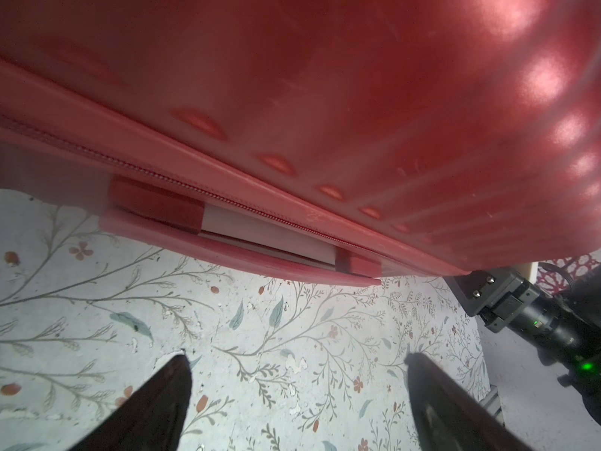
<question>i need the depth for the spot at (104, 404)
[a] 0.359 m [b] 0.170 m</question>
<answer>b</answer>
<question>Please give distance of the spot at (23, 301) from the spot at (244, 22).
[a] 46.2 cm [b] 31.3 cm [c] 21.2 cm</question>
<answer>c</answer>
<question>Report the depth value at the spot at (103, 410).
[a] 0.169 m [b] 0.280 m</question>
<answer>a</answer>
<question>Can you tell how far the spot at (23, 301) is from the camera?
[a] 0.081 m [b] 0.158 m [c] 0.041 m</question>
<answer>b</answer>
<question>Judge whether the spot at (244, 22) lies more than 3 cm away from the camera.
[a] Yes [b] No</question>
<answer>a</answer>
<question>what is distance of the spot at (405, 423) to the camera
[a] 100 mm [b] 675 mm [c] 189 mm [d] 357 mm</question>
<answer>d</answer>
